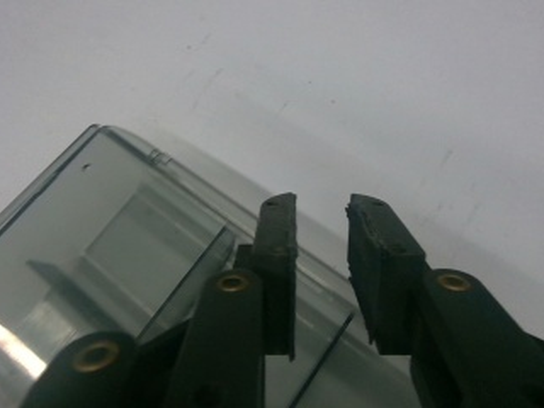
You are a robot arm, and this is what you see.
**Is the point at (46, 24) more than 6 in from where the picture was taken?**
Yes.

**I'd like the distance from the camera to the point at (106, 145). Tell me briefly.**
I'd estimate 8.0 in.

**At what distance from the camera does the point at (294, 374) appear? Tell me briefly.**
It's about 5.9 in away.

